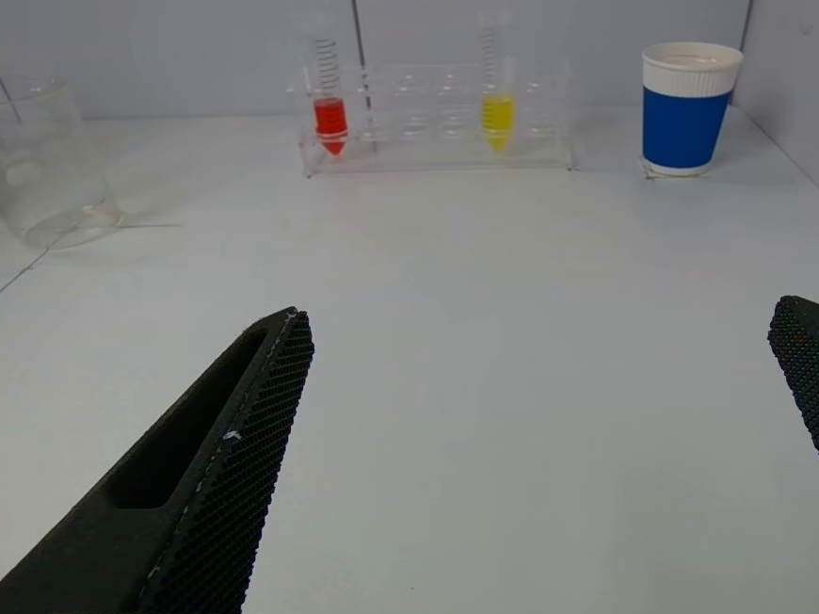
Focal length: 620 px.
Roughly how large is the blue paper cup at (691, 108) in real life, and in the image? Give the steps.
Actual size ≈ 11.2 cm
Edge pixels: (691, 175), (692, 43)
Size in the image = √((692 - 691)² + (175 - 43)²) = 132 px
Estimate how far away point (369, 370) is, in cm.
33.5
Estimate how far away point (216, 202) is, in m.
0.508
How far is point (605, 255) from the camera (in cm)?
42.3
